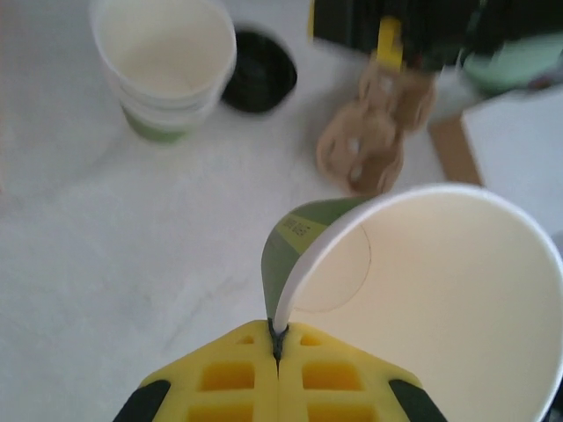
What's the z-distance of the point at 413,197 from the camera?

Roughly 8.7 centimetres from the viewpoint.

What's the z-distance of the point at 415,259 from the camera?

Roughly 15.1 centimetres from the viewpoint.

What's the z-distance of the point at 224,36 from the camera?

Roughly 23.7 centimetres from the viewpoint.

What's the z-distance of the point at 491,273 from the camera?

Roughly 12.1 centimetres from the viewpoint.

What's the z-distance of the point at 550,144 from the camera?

Roughly 50.8 centimetres from the viewpoint.

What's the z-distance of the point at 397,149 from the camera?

Roughly 41.2 centimetres from the viewpoint.

